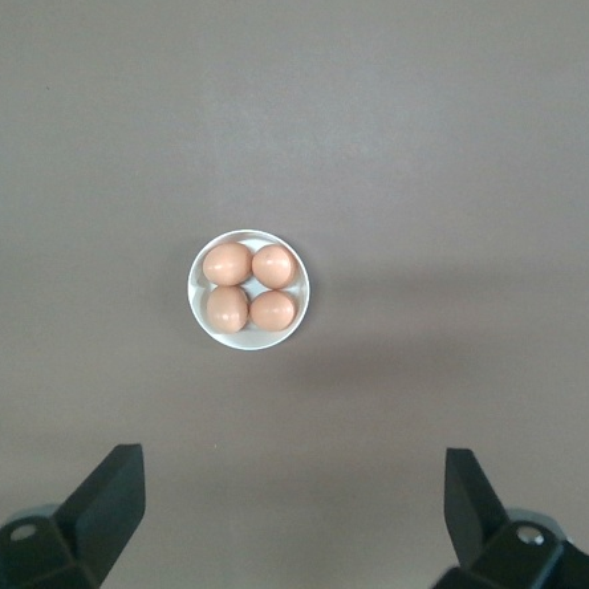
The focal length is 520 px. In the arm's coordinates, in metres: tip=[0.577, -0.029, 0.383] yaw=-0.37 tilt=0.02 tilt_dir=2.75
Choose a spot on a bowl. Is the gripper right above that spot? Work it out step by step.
Bowl: pixel (247, 289)
Where the gripper would land: (327, 286)
Gap right in the picture ≈ -0.082 m
Gap up in the picture ≈ 0.000 m
Picture right, in the arm's axes = (cos(yaw), sin(yaw)) = (cos(-0.37), sin(-0.37)) = (0.932, -0.362)
Picture up, in the arm's axes = (-sin(yaw), cos(yaw)) = (0.362, 0.932)
Move = gap right × picture right + gap up × picture up = -0.082 × (0.932, -0.362) + 0.000 × (0.362, 0.932) = (-0.076, 0.030) m
Target = tip + move = (0.577, -0.029) + (-0.076, 0.030) = (0.501, 0.001) m
Length of the move = √((-0.076)² + 0.030²) = 0.082 m
Lined up (within 0.02 m)? 0.082 ≥ 0.02, so no
